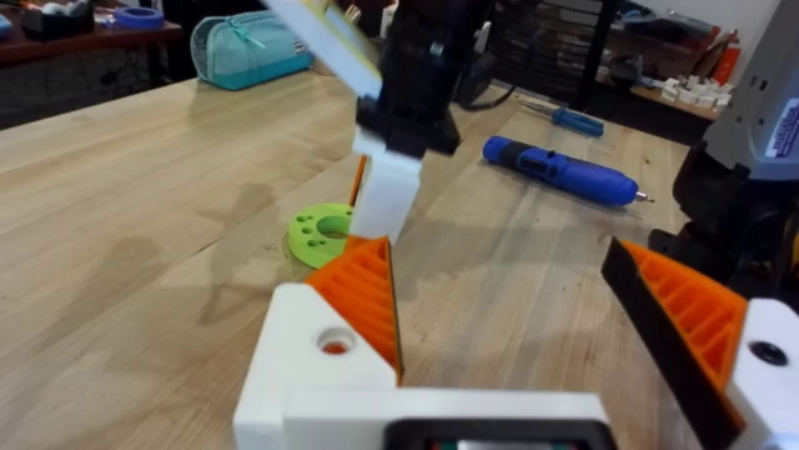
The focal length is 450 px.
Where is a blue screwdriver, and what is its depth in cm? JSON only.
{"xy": [562, 169], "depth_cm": 61.1}
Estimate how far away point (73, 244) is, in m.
0.394
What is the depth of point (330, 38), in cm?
27.6
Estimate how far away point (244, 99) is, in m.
0.707
